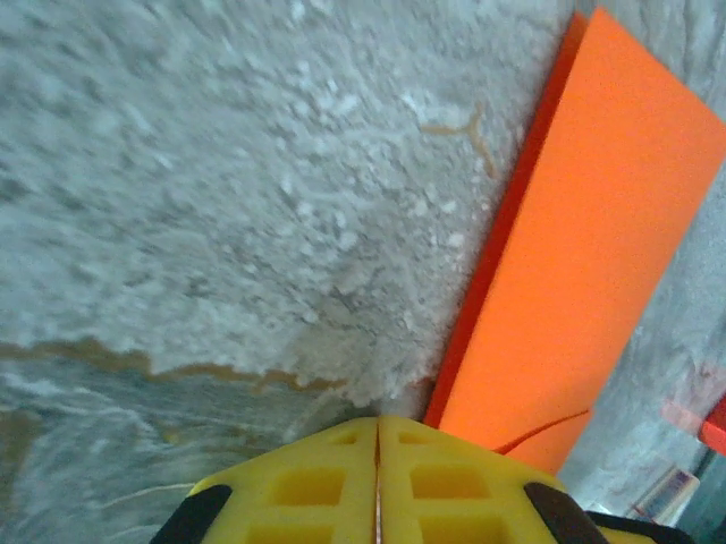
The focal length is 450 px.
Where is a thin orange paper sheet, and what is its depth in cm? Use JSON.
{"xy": [621, 159], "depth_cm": 10.1}
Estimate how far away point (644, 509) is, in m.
0.32
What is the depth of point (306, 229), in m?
0.06
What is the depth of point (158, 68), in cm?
4.5
